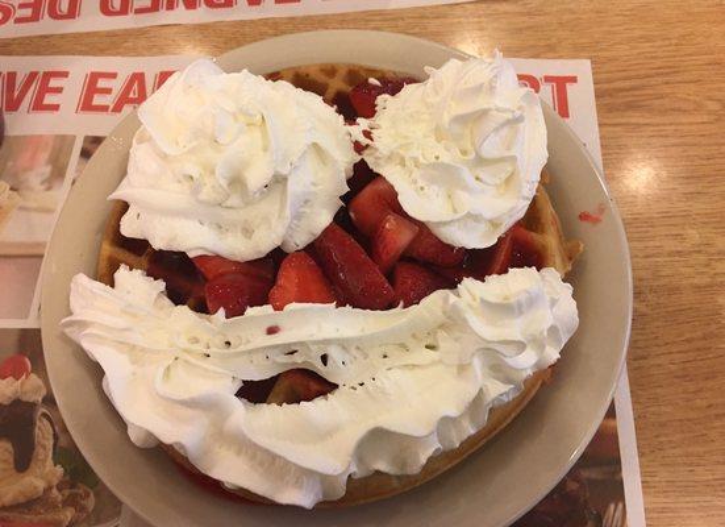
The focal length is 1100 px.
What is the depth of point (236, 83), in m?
0.39
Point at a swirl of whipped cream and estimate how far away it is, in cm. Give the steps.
Location: (366, 359)
Edges: (105, 386), (555, 359)
Size in the image = √((555 - 105)² + (386 - 359)²) = 451 px
True size ≈ 14.8 cm
Depth = focal length · true size / size in the image = 1100 · 14.8 / 451 = 36.1 cm
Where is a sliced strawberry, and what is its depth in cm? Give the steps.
Location: (351, 270)
Edges: (321, 233), (383, 308)
Size in the image = √((383 - 321)² + (308 - 233)²) = 97 px
True size ≈ 3.4 cm
Depth = focal length · true size / size in the image = 1100 · 3.4 / 97 = 38.6 cm
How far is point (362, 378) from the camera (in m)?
0.36
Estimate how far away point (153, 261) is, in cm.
41.1
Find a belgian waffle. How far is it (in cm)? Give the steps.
Location: (192, 298)
Edges: (121, 203), (532, 393)
Size in the image = √((532 - 121)² + (393 - 203)²) = 453 px
True size ≈ 17.1 cm
Depth = focal length · true size / size in the image = 1100 · 17.1 / 453 = 41.5 cm
